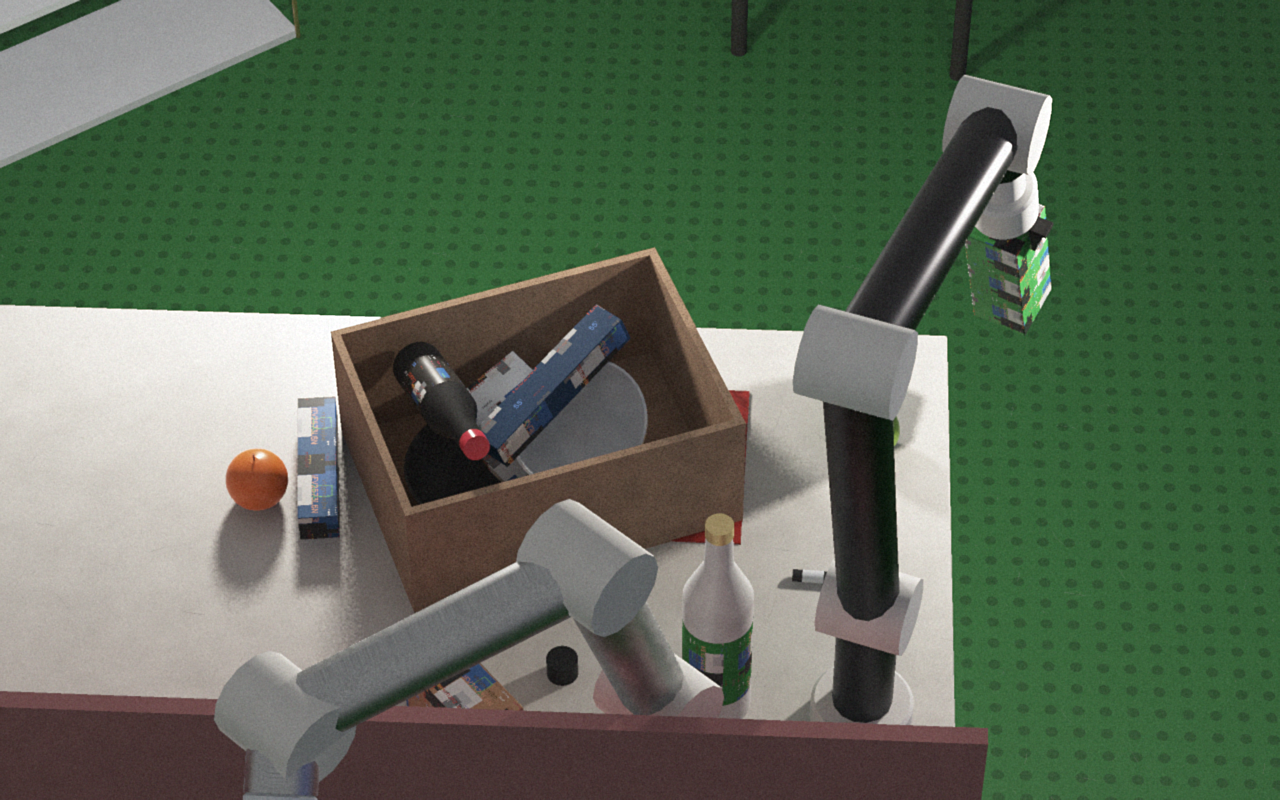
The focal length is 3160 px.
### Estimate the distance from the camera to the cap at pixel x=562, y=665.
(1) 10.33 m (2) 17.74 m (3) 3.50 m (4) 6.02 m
(3) 3.50 m

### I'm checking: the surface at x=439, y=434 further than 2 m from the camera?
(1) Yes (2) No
(1) Yes

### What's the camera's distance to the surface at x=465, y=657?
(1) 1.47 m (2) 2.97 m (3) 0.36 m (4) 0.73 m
(2) 2.97 m

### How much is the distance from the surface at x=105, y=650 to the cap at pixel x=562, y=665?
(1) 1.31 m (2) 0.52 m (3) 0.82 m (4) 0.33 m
(2) 0.52 m

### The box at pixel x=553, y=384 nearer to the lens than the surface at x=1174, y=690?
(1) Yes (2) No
(1) Yes

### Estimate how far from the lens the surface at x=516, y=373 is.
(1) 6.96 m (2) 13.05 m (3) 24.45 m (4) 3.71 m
(4) 3.71 m

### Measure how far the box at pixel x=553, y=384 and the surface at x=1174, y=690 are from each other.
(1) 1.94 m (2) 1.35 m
(2) 1.35 m

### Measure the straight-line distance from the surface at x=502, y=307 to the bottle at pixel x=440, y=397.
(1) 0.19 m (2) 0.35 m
(1) 0.19 m

